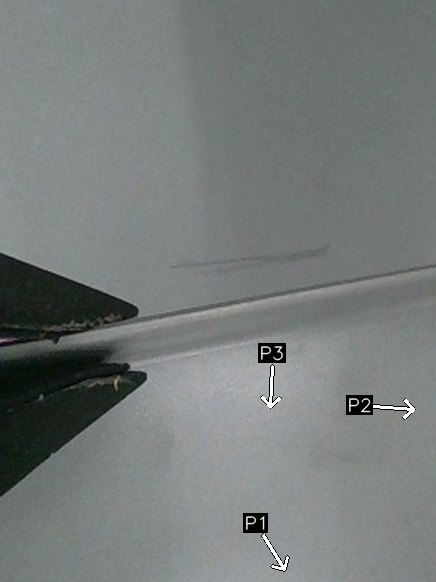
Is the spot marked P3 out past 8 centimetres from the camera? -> yes
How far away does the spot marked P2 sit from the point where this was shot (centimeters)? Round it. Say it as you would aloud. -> thirteen centimetres
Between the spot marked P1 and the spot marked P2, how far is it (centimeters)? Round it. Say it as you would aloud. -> four centimetres
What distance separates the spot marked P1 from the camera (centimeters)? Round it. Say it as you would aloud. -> twelve centimetres
